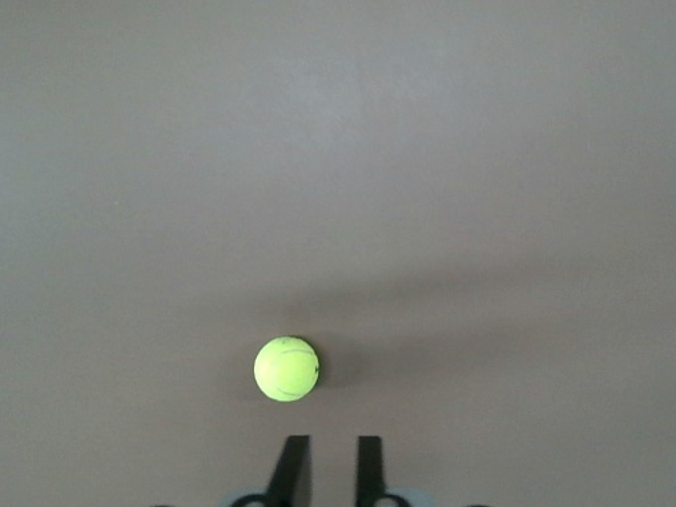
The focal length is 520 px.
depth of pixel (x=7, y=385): 60.0 cm
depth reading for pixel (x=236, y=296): 57.6 cm
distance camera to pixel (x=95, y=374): 59.3 cm
